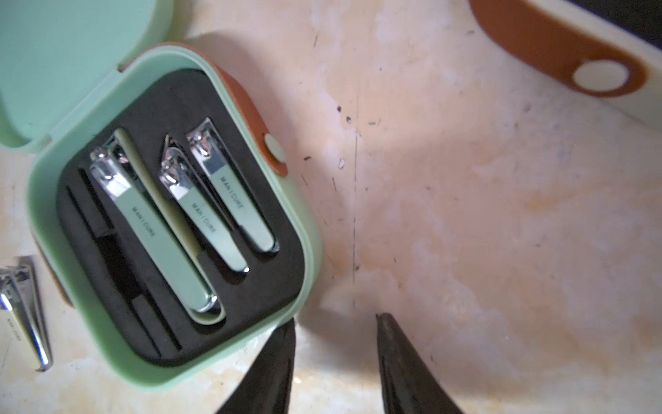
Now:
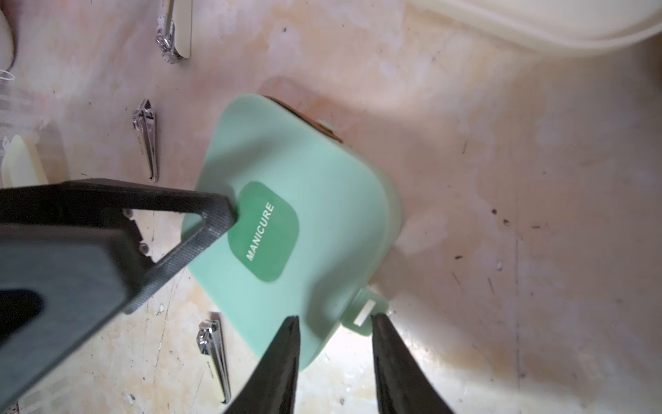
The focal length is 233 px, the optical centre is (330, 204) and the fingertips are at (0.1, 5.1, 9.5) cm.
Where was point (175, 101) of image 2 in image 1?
out of view
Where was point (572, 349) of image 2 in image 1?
[394, 237]
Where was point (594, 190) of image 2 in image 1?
[415, 87]
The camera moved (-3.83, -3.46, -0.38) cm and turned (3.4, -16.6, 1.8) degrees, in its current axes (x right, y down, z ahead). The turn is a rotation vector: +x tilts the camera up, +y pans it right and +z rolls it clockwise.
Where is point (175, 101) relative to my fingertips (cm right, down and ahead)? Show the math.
In image 1: out of view, so can't triangulate
Estimated depth ≈ 19.1 cm
Right of the camera ≈ -12.8 cm
Down from the camera ≈ -7.9 cm
Offset = (right, down, depth) − fingertips = (-12.8, -7.9, 19.1) − (0.1, 5.1, 9.5) = (-12.9, -13.0, 9.6) cm
Would closing now pinch that exact spot? no
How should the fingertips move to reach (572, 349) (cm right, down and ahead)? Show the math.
In image 1: (394, 237)
Lens distortion: small
With the camera's turn undone = (394, 237) rotated by (-3.4, 16.6, -1.8) degrees = (478, 253)
Parallax in y = 253 − 349 = -96 px
Pixels from centre = 253 − 204 = 49 px
Depth = (focal length × move down − pixels from centre × move ahead) / parallax = (233 × (-3.46) − 49 × (-0.38)) / (-96) = (-806.18 − (-18.62)) / (-96) = -787.56 / (-96) = 8.2 cm
Right of the camera ≈ 8.6 cm
Down from the camera ≈ 4.8 cm
Offset = (right, down, depth) − fingertips = (8.6, 4.8, 8.2) − (0.1, 5.1, 9.5) = (8.5, -0.3, -1.3) cm
Would closing now pinch that exact spot? no
